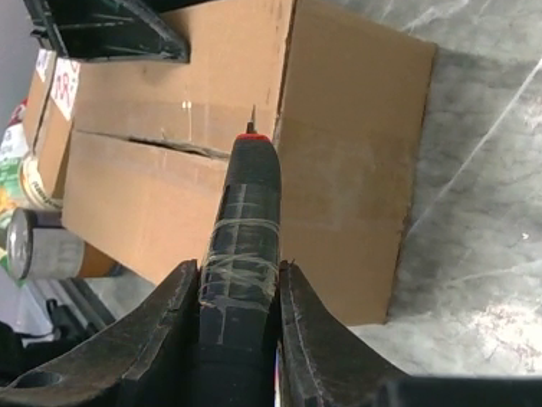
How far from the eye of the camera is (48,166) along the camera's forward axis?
534 mm

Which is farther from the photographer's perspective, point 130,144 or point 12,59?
point 12,59

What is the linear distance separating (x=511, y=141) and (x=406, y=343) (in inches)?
4.83

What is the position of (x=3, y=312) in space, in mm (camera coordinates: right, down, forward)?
(-435, 178, 904)

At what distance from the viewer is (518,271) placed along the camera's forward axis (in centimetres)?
27.0

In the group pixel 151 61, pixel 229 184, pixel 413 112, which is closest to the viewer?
pixel 229 184

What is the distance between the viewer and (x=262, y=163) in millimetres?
171

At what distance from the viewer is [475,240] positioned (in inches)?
11.36

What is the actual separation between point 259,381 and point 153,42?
26.0 cm

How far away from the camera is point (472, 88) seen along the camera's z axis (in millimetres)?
294

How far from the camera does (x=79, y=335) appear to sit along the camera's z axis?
686 millimetres

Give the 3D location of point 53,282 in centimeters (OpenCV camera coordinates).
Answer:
(-30.8, 11.2, 79.1)

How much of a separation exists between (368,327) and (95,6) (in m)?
0.248

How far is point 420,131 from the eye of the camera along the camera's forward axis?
317 millimetres

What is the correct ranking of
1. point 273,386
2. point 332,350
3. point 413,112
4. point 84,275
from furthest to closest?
1. point 84,275
2. point 413,112
3. point 273,386
4. point 332,350

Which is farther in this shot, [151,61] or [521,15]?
[151,61]

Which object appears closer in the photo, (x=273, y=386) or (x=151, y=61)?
(x=273, y=386)

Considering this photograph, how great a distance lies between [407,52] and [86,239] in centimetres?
26.2

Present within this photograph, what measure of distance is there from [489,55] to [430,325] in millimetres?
144

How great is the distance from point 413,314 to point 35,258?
0.383 m

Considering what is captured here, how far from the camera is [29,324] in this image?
2.828ft

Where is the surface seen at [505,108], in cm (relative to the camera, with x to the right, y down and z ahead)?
(11.5, -4.7, 28.0)

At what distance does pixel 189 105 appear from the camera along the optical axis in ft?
1.053
